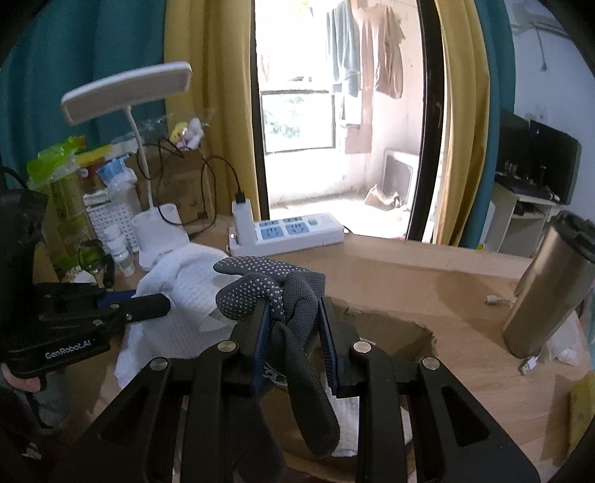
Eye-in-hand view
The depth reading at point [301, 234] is 0.36 m.
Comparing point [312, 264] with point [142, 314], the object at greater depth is point [312, 264].
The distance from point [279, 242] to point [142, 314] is 0.24 m.
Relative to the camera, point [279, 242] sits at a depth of 0.35 m.
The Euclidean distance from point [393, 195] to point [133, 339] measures 2.47 m.
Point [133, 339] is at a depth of 0.14 m.
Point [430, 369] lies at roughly 0.06 m from the camera.
